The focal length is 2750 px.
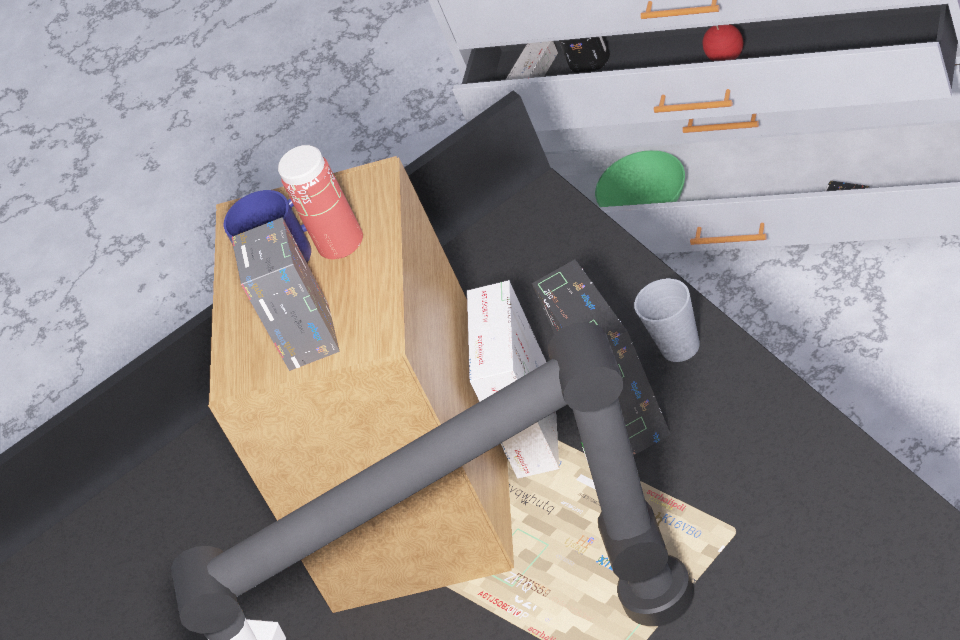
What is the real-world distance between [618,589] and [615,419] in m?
0.338

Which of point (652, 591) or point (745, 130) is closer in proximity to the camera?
point (652, 591)

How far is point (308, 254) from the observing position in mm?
3428

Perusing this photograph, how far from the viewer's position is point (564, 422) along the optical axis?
370.9 cm

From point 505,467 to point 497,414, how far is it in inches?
20.78

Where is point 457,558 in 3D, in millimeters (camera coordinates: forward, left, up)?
(3543, 29, -308)

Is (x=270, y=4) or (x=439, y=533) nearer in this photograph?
(x=439, y=533)

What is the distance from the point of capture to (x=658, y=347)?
12.179ft

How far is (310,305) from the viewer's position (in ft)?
10.639

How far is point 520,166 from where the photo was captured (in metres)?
4.067

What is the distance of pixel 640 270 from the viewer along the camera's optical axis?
3854mm

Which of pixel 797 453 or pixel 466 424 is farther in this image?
pixel 797 453

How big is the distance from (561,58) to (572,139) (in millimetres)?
141

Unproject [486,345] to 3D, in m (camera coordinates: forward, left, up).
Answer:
(3.556, -0.008, -0.033)

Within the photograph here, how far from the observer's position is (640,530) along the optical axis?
332.9cm

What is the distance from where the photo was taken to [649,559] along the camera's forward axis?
3348 millimetres

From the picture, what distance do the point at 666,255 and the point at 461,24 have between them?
0.544m
